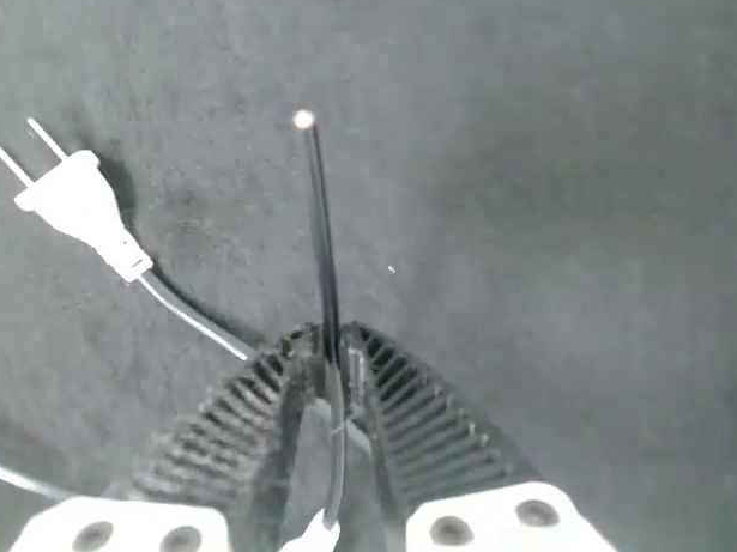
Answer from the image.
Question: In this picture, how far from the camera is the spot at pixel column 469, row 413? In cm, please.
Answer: 9.8 centimeters.

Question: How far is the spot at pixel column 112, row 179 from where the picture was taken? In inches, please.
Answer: Roughly 6.6 inches from the viewpoint.

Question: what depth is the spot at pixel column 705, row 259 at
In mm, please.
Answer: Estimated at 158 millimeters.

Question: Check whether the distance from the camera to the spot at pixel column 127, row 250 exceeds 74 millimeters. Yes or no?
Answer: Yes.

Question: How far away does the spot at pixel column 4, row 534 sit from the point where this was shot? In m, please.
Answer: Its depth is about 0.203 meters.

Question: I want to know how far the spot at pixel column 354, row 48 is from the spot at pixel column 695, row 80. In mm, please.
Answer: Somewhere around 93 millimeters.

